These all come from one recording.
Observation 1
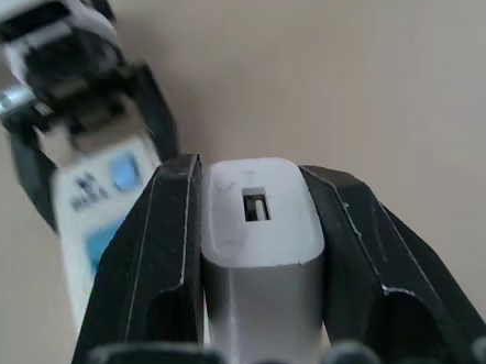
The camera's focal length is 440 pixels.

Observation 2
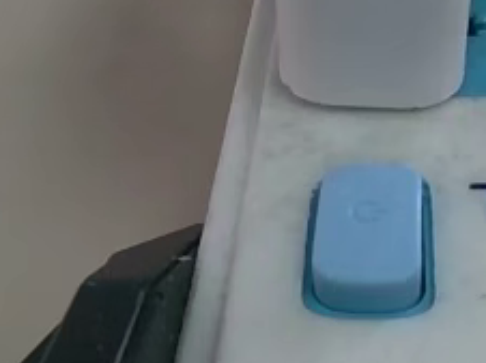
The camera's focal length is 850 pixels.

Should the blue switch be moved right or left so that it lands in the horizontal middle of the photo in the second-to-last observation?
right

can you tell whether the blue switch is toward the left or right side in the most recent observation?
right

